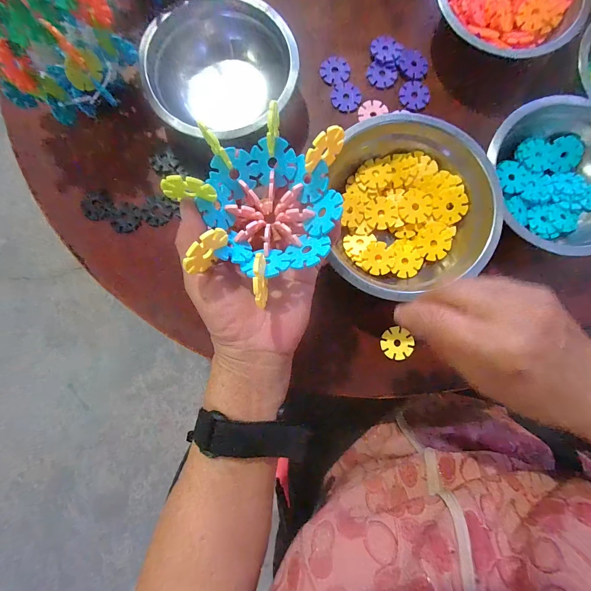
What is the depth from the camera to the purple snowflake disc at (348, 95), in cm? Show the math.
Edge pixels: (330, 98), (362, 98)
Physical size parallel to the image plane ~ 3.3 cm
Apparent size = 362 - 330 = 32 px
Focal length ~ 300 px
Depth = focal length * physical size / apparent size = 300 * 3.3 / 32 = 30.9 cm
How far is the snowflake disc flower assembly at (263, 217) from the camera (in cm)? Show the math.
Edge pixels: (269, 106), (267, 299)
Physical size parallel to the image plane ~ 12.2 cm
Apparent size = sqrt((269 - 267)**2 + (299 - 106)**2) = 193 px
Depth = focal length * physical size / apparent size = 300 * 12.2 / 193 = 19.0 cm
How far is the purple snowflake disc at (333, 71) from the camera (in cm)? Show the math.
Edge pixels: (319, 70), (350, 70)
Physical size parallel to the image plane ~ 3.4 cm
Apparent size = 350 - 319 = 31 px
Depth = focal length * physical size / apparent size = 300 * 3.4 / 31 = 32.9 cm
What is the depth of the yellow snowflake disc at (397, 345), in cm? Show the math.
Edge pixels: (379, 343), (415, 344)
Physical size parallel to the image plane ~ 3.5 cm
Apparent size = sqrt((415 - 379)**2 + (344 - 343)**2) = 36 px
Depth = focal length * physical size / apparent size = 300 * 3.5 / 36 = 29.2 cm
